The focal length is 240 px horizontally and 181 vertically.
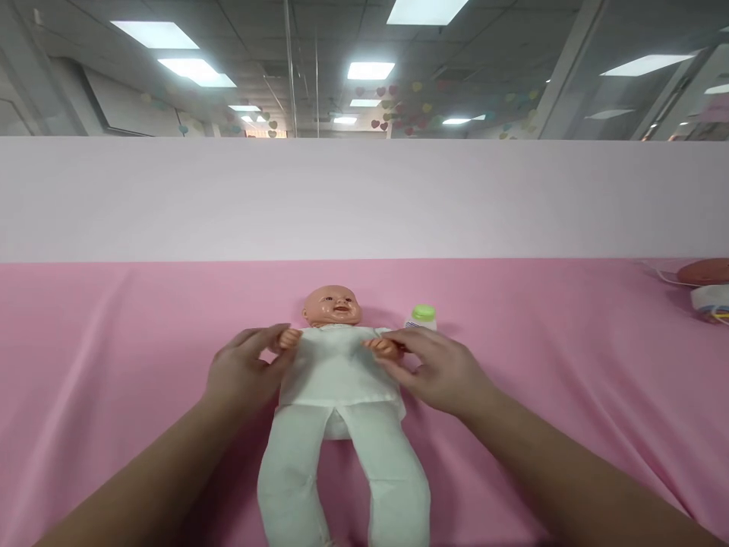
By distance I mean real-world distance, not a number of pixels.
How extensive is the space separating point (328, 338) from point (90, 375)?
0.416 metres

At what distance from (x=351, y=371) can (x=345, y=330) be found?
0.093 m

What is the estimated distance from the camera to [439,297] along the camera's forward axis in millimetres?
717

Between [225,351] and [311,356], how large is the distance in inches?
5.26

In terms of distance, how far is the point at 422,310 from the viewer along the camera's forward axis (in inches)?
18.41

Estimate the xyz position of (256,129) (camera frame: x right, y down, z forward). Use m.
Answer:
(-2.572, -4.556, 5.460)

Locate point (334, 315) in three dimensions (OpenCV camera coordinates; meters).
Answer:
(-0.054, 0.097, 0.420)

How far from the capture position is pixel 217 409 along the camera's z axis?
0.778 ft

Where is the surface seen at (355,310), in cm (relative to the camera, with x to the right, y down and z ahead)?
(-1.9, 9.0, 44.8)

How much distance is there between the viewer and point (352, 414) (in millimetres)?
281

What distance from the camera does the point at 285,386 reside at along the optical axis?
32.7 centimetres

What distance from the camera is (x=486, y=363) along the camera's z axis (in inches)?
18.17

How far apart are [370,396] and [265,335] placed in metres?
0.168

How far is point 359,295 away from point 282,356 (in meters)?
0.385

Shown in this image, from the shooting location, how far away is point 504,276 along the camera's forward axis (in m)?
0.908

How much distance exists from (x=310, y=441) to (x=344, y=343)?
0.163 metres

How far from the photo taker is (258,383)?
269 mm

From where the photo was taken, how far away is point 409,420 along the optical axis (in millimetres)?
346
